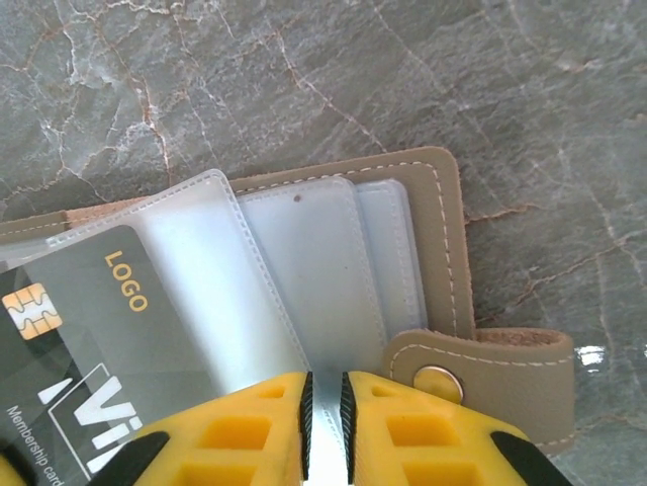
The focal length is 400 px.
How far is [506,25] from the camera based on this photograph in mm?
73

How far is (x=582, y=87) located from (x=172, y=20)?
3.44 inches

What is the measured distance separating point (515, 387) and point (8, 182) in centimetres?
14.4

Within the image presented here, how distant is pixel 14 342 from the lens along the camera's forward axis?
90mm

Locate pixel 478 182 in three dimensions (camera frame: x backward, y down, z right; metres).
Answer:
(-0.080, -0.012, 0.031)

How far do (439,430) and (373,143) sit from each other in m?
0.057

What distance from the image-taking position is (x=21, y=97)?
0.107 metres

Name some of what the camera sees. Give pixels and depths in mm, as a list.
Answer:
- grey credit card marked LOGO (102, 344): 95 mm

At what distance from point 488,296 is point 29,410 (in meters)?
0.107

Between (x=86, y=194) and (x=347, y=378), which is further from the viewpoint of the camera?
(x=86, y=194)

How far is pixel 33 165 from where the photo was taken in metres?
0.112

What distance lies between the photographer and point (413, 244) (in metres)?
0.083

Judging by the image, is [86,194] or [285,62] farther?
[86,194]

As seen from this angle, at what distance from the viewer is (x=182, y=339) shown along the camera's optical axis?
0.315 feet

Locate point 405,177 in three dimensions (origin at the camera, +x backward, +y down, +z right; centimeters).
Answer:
(-8.1, -1.3, 1.6)

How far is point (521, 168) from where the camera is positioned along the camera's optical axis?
78mm

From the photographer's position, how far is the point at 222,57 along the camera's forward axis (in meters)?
0.089
